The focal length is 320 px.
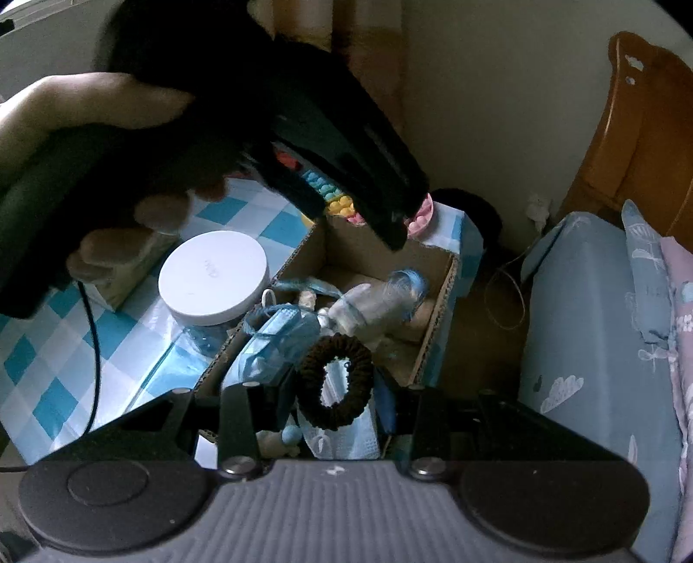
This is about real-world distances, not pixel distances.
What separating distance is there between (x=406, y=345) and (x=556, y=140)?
93.3 centimetres

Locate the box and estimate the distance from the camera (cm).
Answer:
[438,311], 23.6 cm

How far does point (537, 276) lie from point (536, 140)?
438 mm

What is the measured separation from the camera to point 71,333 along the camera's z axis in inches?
10.82

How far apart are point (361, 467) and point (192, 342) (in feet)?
0.848

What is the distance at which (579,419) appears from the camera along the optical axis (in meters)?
0.402

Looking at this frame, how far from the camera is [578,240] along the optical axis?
0.645 meters

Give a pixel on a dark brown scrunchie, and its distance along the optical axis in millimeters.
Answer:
(335,380), 208 millimeters

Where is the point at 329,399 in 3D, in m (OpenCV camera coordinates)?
(-0.005, 0.065, 0.200)

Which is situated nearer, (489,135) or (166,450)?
(166,450)

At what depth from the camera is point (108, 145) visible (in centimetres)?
7.8

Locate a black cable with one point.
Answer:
(96, 349)

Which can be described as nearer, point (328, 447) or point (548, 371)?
point (328, 447)

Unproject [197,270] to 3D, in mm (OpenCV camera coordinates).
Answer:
(-116, -22, 250)

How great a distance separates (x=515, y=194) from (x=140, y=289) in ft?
3.659

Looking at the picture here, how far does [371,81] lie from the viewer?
2.289ft

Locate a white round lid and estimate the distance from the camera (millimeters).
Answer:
[212,270], 250 millimeters

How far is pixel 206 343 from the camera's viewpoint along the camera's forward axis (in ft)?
0.847

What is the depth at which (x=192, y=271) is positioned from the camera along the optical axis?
0.818 ft

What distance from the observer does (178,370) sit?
0.870 feet

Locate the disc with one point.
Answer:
[421,216]
